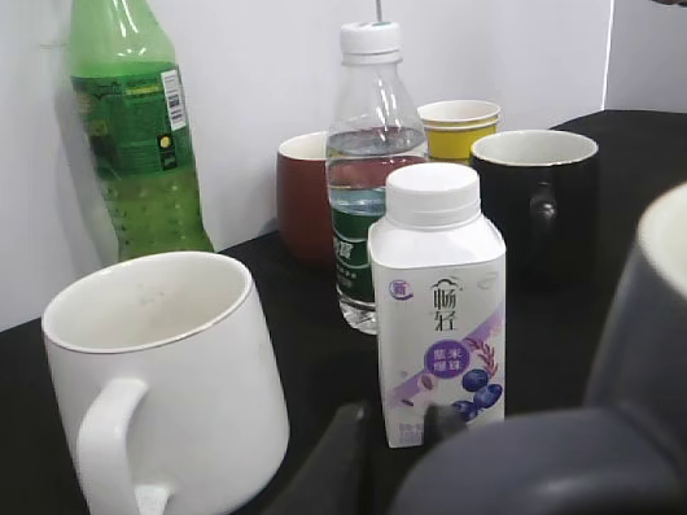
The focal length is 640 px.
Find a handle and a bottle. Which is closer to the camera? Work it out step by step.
Handle: pixel (127, 510), depth ~ 21.0 cm
Bottle: pixel (121, 55), depth ~ 35.6 cm
Depths: 21.0 < 35.6
Closer to the camera: handle
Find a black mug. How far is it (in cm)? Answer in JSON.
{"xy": [539, 173], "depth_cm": 37.8}
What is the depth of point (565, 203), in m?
0.38
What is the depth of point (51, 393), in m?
0.34
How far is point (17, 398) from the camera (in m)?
0.34
